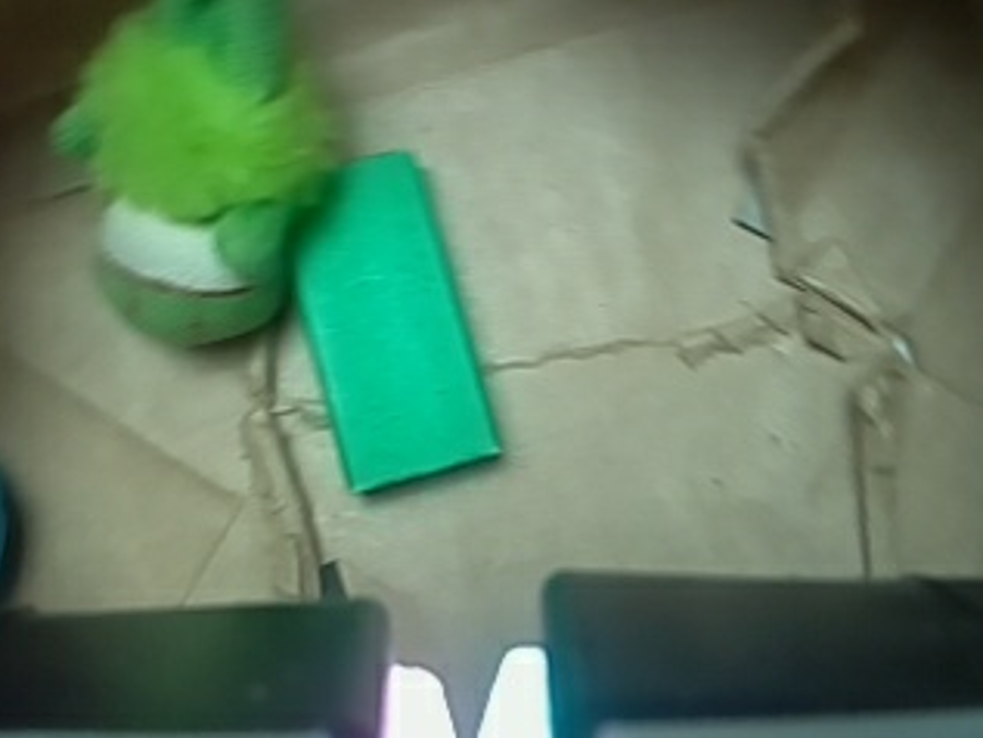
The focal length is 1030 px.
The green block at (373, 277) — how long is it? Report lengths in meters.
0.060m.
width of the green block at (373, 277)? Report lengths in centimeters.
2.9cm.
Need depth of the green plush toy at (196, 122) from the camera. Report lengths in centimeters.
16.6cm.
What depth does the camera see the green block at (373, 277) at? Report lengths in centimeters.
19.4cm.
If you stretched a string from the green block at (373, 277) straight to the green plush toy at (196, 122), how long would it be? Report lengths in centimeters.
4.6cm.
